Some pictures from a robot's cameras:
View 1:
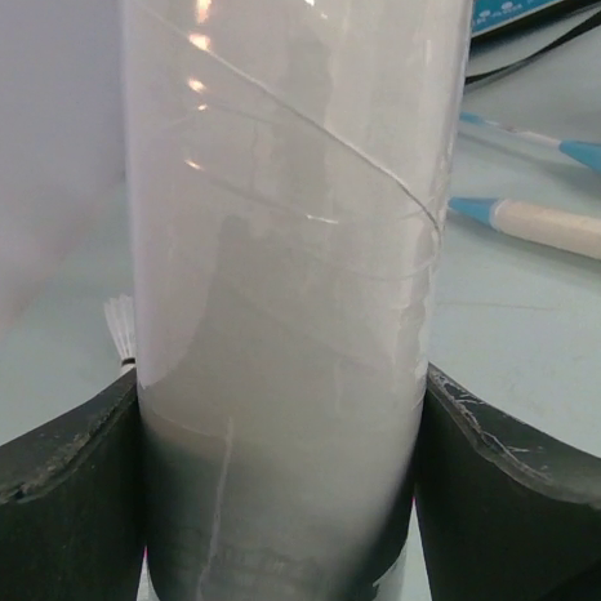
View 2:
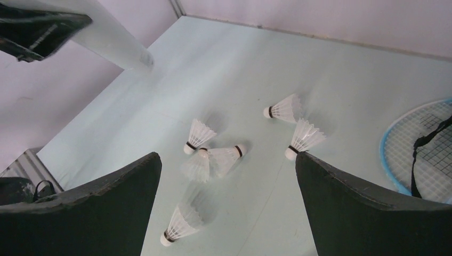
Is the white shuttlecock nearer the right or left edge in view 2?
Right.
